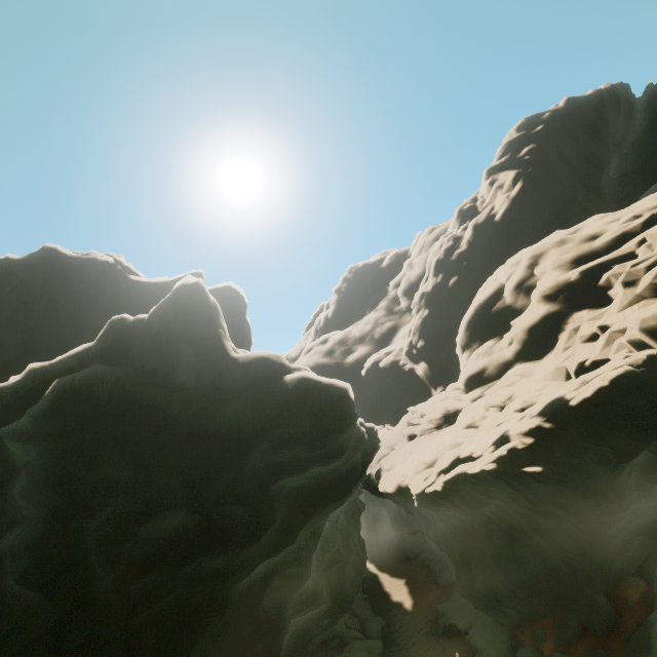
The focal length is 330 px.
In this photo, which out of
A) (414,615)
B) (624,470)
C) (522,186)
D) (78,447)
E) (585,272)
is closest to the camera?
(78,447)

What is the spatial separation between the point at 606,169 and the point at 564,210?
12997 millimetres

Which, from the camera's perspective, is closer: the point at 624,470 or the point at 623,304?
the point at 624,470

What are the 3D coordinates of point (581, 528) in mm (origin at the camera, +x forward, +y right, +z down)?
(13820, 10646, 8400)

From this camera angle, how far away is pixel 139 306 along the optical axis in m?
40.1

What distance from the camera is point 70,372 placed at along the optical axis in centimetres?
1012

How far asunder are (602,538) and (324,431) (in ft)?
44.8

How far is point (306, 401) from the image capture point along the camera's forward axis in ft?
26.8

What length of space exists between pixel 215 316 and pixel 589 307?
21.6 metres

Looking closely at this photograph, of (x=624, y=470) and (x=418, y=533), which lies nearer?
(x=624, y=470)

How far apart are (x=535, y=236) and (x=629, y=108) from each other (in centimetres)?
2518

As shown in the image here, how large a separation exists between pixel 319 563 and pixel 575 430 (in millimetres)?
12769

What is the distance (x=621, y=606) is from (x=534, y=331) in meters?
15.2

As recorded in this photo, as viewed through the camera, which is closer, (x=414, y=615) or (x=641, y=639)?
(x=641, y=639)

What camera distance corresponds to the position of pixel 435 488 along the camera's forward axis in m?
16.3

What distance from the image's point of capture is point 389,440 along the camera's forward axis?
129ft

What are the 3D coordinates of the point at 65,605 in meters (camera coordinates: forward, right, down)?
(7.11, -5.70, 5.98)

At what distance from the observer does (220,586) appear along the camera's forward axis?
8.77 meters

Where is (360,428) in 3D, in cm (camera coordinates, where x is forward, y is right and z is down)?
(1059, 104, 323)

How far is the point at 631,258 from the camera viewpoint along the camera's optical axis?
1862cm

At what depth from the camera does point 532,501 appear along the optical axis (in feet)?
43.9

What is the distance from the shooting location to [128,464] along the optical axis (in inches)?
311

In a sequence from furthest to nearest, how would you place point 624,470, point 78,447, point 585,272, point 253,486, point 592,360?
point 585,272, point 592,360, point 624,470, point 253,486, point 78,447
